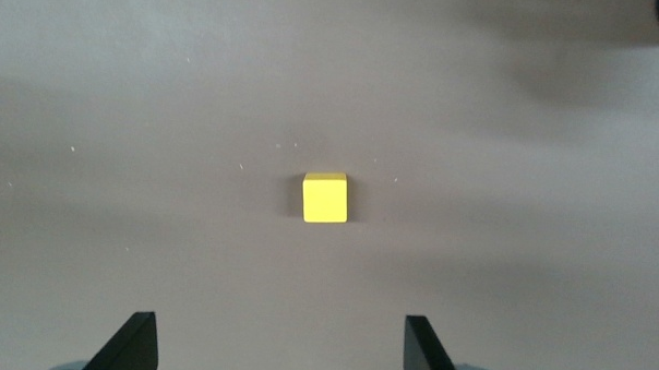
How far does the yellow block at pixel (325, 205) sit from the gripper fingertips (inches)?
12.7 inches.
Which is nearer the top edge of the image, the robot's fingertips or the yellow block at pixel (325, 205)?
The yellow block at pixel (325, 205).
